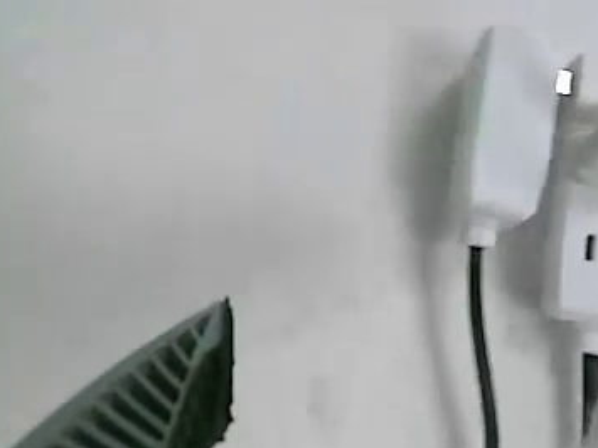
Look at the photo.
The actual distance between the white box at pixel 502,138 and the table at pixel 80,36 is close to 11.5 centimeters.
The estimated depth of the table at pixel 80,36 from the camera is 20.5 centimeters.
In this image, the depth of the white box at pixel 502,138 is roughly 18.1 centimeters.
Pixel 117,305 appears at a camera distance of 20.1 centimeters.
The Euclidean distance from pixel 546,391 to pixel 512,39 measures 8.6 centimeters.
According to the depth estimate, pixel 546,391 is 19.3 centimeters from the camera.
